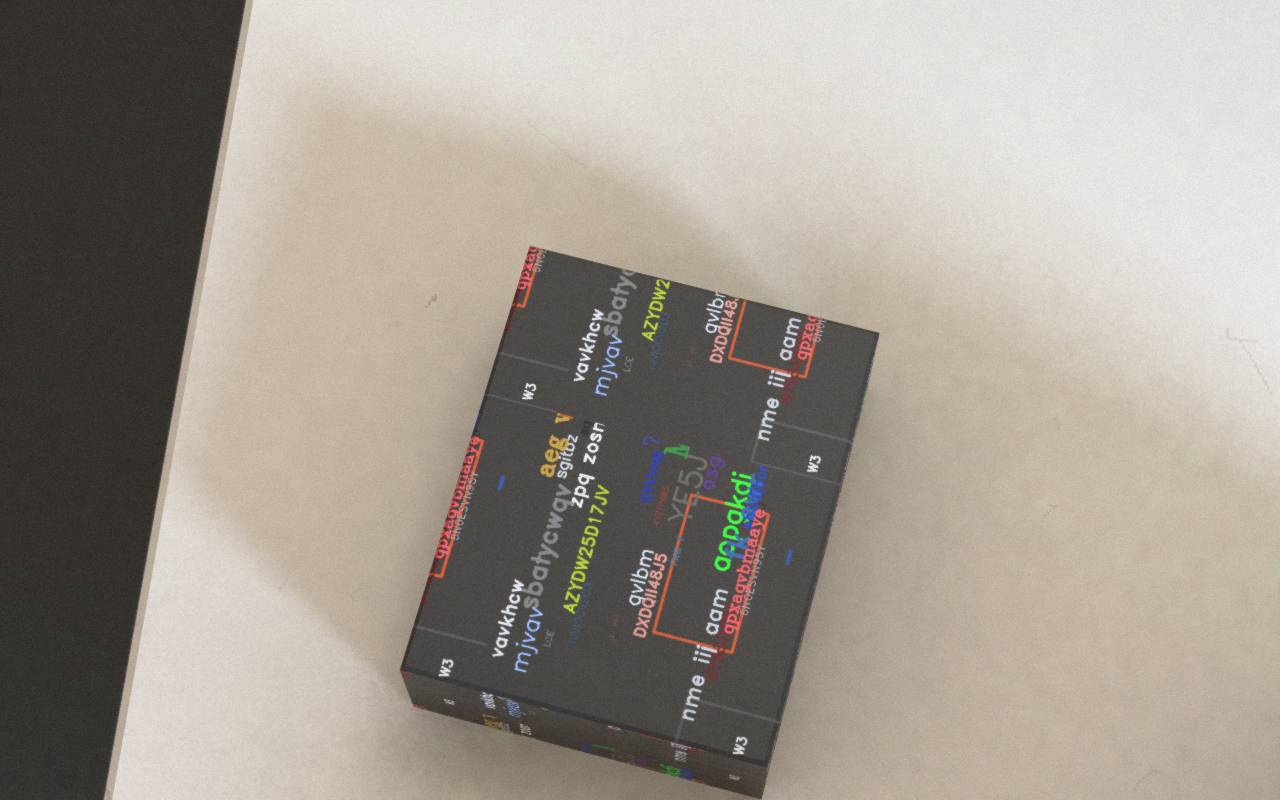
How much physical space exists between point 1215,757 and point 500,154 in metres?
0.181

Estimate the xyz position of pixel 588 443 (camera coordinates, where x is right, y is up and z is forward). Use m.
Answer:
(-0.009, -0.008, 0.489)

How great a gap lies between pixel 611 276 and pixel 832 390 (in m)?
0.046

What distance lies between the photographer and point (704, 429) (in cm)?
49.0

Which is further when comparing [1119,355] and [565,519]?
[1119,355]

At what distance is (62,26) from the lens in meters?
1.608

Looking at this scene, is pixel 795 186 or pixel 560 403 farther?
pixel 795 186

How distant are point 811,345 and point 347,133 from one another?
0.111 m

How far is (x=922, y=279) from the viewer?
0.532 meters

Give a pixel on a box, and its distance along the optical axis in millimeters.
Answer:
[641,521], 484 millimeters

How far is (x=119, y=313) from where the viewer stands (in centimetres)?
154.7

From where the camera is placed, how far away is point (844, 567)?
0.513 m

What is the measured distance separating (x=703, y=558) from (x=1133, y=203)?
12.3 cm

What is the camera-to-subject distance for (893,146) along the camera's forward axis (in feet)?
1.777

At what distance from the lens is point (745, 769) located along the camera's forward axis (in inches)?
18.76

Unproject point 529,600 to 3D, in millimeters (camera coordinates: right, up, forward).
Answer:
(-20, -35, 480)

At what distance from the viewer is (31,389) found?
1.532 m
